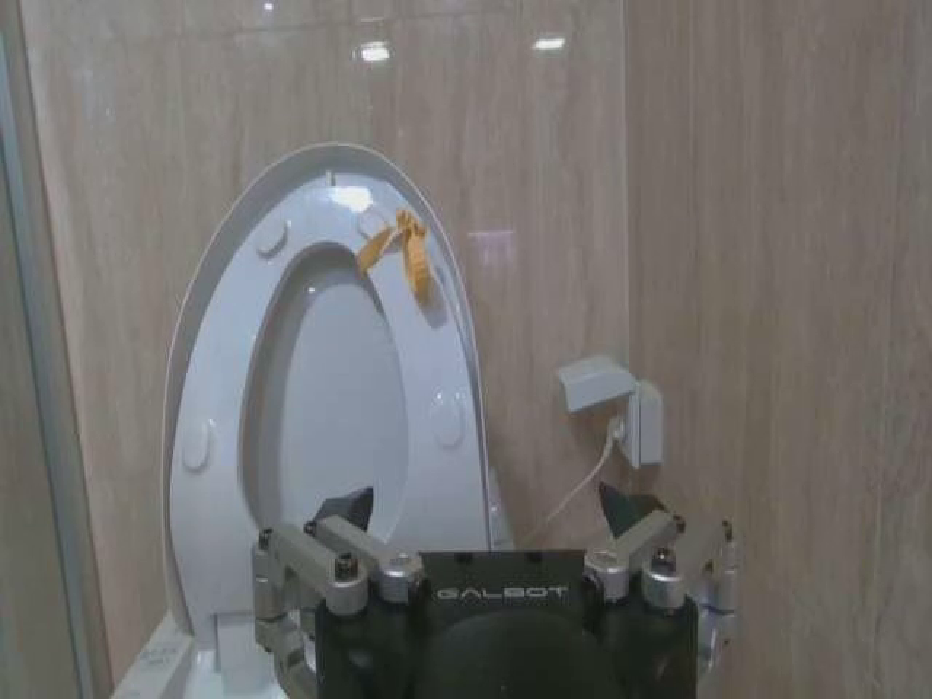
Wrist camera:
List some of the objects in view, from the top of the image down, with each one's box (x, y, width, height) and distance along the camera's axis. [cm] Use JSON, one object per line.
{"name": "white toilet", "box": [115, 144, 395, 555], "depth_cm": 62.3}
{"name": "yellow ribbon", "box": [357, 210, 73, 94], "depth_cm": 56.5}
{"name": "white electrical outlet box", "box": [622, 382, 41, 87], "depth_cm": 77.3}
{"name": "white power cord", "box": [521, 415, 102, 131], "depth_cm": 81.9}

